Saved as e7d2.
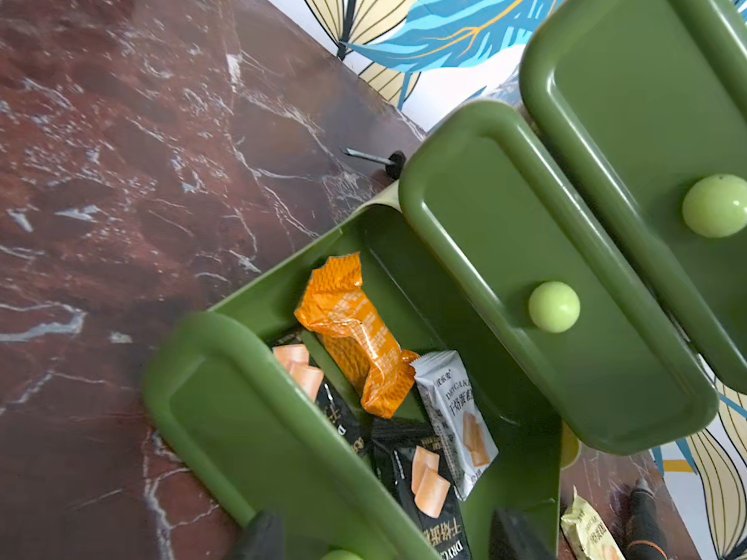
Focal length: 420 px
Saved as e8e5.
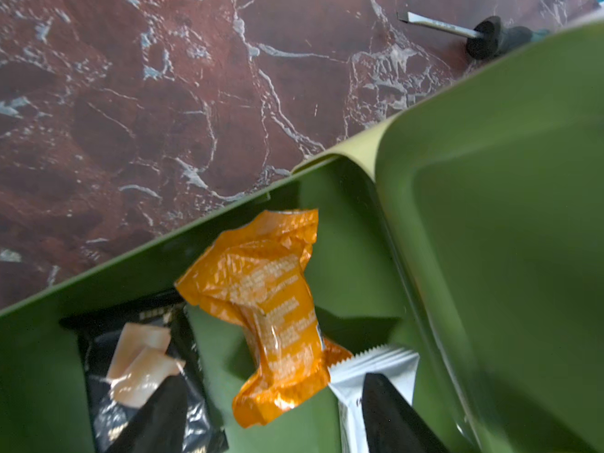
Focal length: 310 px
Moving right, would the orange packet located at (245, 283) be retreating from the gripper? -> no
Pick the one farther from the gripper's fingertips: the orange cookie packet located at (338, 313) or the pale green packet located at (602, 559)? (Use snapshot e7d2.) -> the pale green packet
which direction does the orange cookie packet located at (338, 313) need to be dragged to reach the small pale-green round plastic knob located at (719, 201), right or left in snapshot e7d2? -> right
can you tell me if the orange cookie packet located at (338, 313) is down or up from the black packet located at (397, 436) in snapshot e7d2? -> up
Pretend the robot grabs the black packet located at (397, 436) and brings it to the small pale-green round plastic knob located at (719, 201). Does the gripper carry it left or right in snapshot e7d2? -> right
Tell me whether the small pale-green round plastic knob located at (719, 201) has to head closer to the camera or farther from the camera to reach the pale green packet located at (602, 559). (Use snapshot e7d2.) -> farther
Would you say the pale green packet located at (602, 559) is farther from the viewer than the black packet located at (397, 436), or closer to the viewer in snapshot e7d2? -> farther
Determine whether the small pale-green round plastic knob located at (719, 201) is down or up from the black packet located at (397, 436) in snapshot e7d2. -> up
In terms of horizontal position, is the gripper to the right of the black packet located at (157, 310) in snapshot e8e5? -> yes
